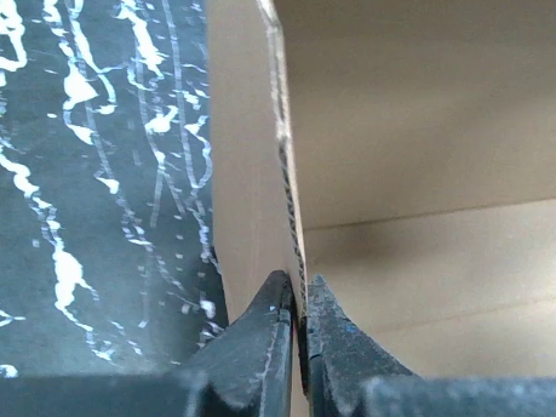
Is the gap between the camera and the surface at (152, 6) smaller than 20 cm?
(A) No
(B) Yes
(A) No
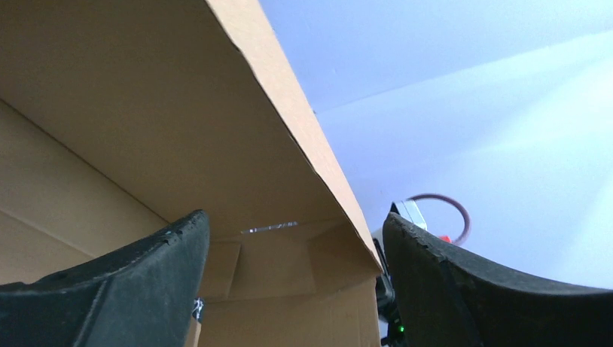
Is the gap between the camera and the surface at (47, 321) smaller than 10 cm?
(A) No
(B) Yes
(B) Yes
